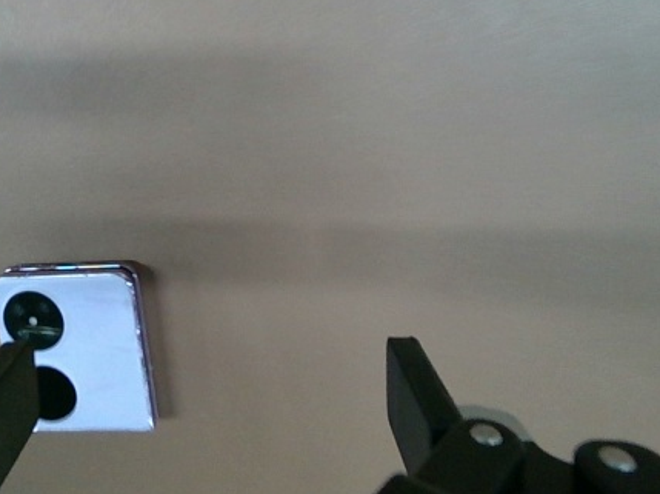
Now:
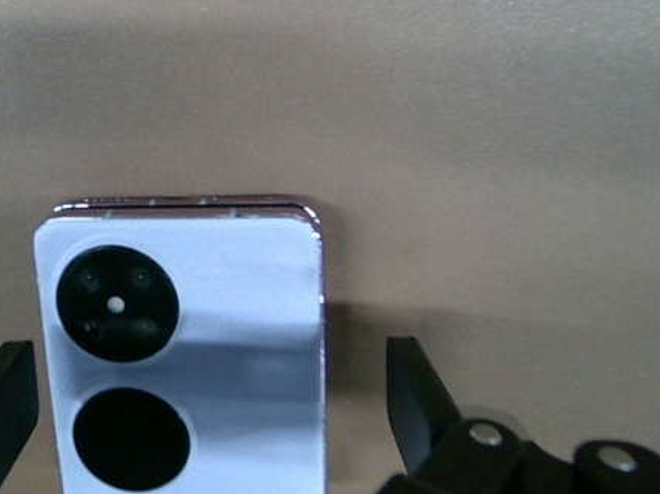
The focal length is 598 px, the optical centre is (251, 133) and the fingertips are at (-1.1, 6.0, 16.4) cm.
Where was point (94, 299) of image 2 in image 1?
[22, 319]
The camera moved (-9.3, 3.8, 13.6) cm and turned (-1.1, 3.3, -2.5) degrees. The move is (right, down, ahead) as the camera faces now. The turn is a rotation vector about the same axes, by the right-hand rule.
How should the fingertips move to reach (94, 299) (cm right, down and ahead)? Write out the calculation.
In image 1: (22, 319)
Lens distortion: small
Corrected for the turn = (22, 319) rotated by (1.1, -3.3, 2.5) degrees = (-25, 300)
Shift in x = -25 - 94 = -119 px
Pixels from centre = -25 - 251 = -276 px
Depth = (focal length * move right - pixels from centre * move ahead) / shift = (598 * (-9.3) - (-276) * 13.6) / (-119) = (-5561.4 - (-3753.6)) / (-119) = -1807.8 / (-119) = 15.2 cm
Right of the camera = (x - centre x) * depth / focal length = (94 - 251) * 15.2 / 598 = -4.0 cm
Down from the camera = (y - centre y) * depth / focal length = (299 - 133) * 15.2 / 598 = 4.2 cm
From the fingertips = (right, down, depth) - fingertips = (-4.0, 4.2, 15.2) - (-1.1, 6.0, 16.4) = (-2.9, -1.8, -1.2) cm
Would the fingertips close on that exact spot? no
